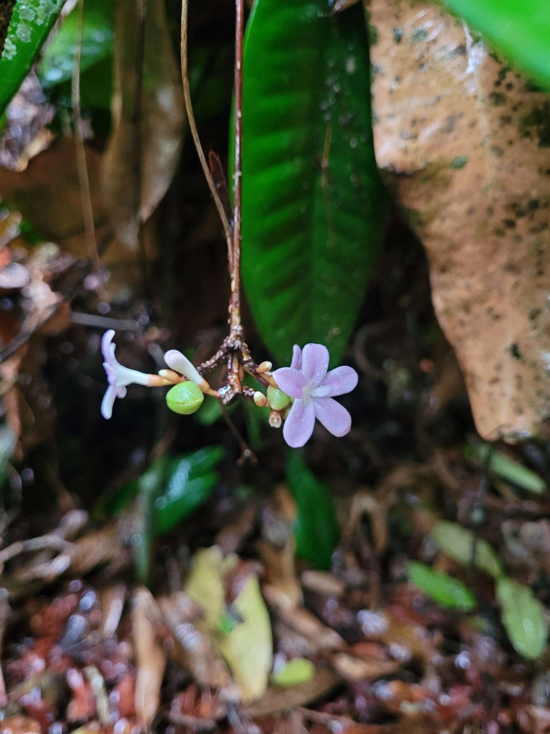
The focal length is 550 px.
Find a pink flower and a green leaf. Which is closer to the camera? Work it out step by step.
Pink flower: at (314, 394), depth ≈ 13.0 cm
Green leaf: at (146, 516), depth ≈ 24.2 cm
Comparison: 13.0 < 24.2
Answer: pink flower
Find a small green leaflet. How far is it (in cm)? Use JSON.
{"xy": [466, 547], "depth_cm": 23.5}
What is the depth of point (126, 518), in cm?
26.0
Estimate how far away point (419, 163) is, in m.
0.15
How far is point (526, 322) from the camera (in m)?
0.15
